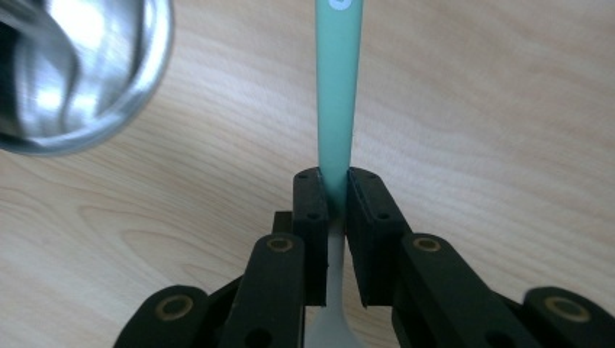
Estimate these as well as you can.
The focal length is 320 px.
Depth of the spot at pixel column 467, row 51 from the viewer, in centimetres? 16.8 centimetres
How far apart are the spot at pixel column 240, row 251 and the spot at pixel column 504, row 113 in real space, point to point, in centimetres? 16.0 centimetres
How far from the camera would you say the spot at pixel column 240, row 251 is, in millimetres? 173 millimetres
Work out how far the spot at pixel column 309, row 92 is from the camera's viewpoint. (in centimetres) 17.2 centimetres
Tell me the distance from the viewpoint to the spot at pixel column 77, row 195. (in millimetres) 178 millimetres
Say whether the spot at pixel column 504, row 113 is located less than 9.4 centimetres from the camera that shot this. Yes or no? no
